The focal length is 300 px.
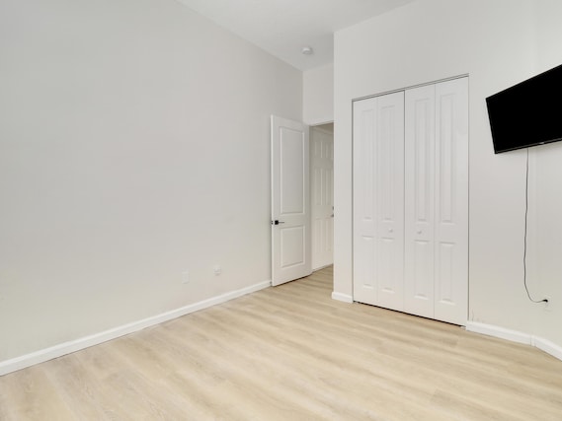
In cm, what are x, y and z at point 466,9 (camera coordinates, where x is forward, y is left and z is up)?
(264, -167, 181)

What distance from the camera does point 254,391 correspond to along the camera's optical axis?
191 cm

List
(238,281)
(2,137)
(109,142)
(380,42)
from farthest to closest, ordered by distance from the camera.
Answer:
1. (238,281)
2. (380,42)
3. (109,142)
4. (2,137)

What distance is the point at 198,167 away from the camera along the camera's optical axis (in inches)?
131

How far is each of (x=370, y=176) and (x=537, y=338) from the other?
2017 mm

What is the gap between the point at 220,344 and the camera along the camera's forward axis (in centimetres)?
254

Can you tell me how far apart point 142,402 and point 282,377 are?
869 millimetres

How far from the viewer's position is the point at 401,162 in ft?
10.2

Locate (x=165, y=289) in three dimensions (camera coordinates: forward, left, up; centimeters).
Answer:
(309, 116, -80)

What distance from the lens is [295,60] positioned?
169 inches

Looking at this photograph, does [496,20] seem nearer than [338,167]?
Yes

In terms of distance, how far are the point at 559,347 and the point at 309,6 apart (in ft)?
12.2

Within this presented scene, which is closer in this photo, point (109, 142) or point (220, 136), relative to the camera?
point (109, 142)

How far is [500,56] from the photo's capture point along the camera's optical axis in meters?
2.47

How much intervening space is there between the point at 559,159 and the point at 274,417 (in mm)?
2649

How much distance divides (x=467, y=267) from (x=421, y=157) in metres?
1.14

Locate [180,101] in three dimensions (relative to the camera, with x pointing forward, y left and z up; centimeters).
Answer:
(315, 104, 114)

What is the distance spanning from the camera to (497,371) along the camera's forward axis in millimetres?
2038

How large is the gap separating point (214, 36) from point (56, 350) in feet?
11.1

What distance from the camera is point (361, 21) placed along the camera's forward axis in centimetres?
331

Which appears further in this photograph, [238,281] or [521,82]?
[238,281]

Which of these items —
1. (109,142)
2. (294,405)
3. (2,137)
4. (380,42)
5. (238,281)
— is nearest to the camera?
(294,405)

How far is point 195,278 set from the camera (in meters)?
3.34
